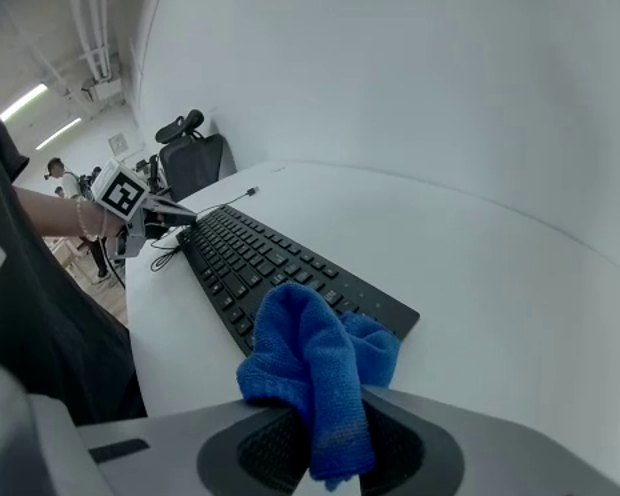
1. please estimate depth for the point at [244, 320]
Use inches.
7.4 inches
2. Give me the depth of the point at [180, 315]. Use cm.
23.2 centimeters
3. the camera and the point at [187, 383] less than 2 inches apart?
no
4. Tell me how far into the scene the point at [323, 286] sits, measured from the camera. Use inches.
7.8 inches
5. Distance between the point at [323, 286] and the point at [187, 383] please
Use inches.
6.6 inches
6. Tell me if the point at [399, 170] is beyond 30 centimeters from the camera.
yes
